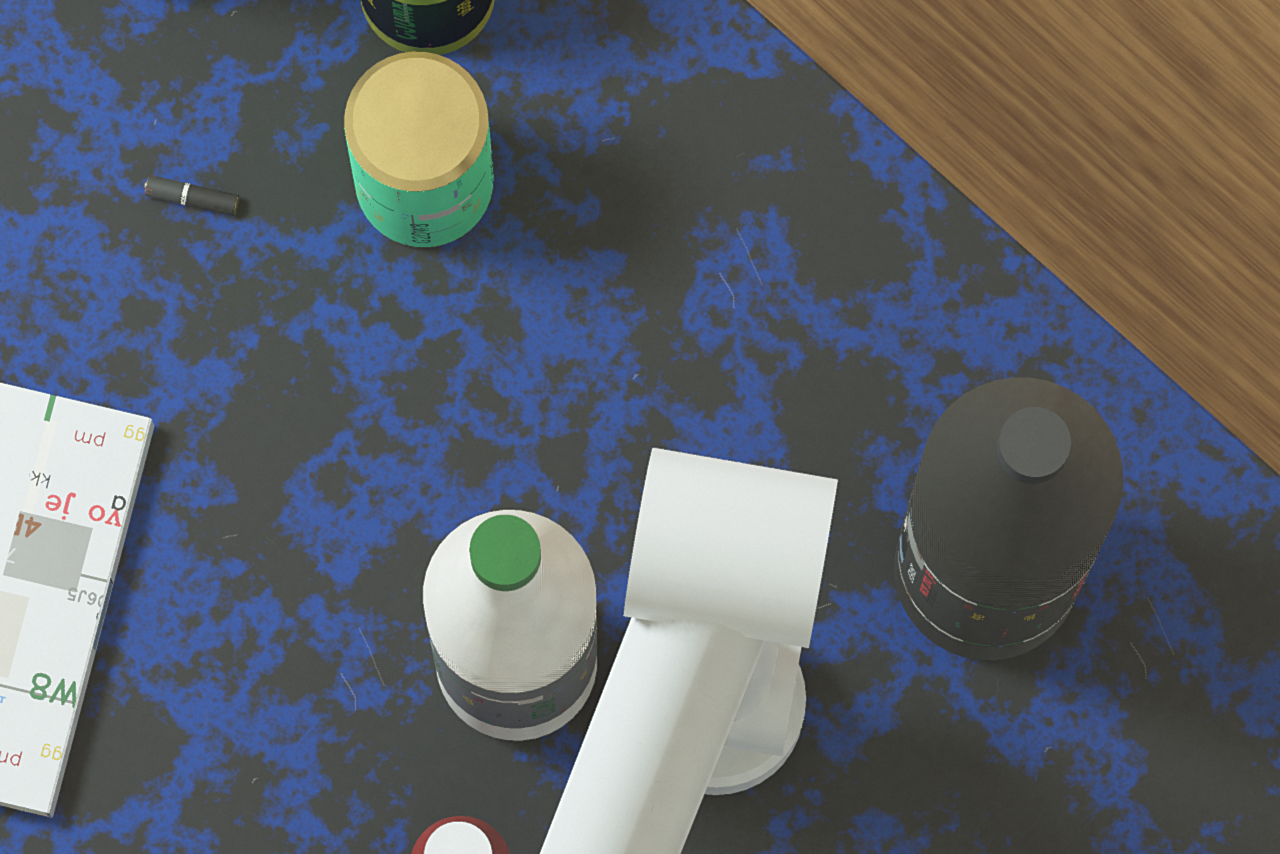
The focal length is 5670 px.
Question: In terms of depth, which comes first from the camera: the battery seen at column 191, row 195 or point column 930, row 103? Tell me briefly.
Answer: the battery seen at column 191, row 195

Question: Distance of the bottle seen at column 512, row 624 from the lens? Use a full sentence.
Answer: The bottle seen at column 512, row 624 sits about 8.0 feet away.

Question: Estimate the distance between the camera and the can seen at column 420, row 148. Tell me briefly.
Answer: Depth: 8.5 feet.

Question: From where this photo was taken, how far away is point column 1059, row 151? Tell me briefly.
Answer: That's 12.0 feet.

